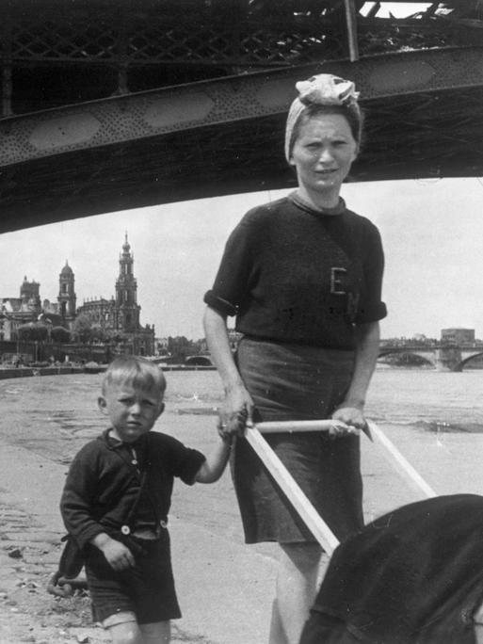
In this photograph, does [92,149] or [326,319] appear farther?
[92,149]

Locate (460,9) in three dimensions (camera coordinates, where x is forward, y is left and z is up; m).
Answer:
(11.90, -2.83, 4.02)

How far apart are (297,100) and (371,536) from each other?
123cm

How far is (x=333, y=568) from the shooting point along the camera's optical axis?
173cm

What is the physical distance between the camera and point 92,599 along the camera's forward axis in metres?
2.39

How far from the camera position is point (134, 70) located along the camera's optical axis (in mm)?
12227

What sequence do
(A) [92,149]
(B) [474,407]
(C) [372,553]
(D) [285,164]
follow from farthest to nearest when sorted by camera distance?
(B) [474,407] → (D) [285,164] → (A) [92,149] → (C) [372,553]

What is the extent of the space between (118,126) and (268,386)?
808cm

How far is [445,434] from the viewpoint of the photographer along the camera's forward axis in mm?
13336

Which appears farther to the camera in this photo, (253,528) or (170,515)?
(170,515)

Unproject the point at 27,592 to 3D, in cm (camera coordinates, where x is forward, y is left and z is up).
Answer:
(341, 79, -100)

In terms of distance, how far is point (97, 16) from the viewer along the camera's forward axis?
10.9m

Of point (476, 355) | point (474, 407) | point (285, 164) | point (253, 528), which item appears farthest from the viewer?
point (476, 355)

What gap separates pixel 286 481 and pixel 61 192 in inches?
466

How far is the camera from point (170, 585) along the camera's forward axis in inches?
95.2

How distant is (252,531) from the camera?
2.33 meters

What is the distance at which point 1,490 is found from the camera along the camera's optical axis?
233 inches

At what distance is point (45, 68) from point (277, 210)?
1024 cm

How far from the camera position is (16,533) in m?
4.48

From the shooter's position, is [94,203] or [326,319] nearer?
[326,319]

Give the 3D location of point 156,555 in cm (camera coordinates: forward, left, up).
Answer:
(239, 22, -61)

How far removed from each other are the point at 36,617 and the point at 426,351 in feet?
215

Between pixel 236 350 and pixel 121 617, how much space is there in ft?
2.47
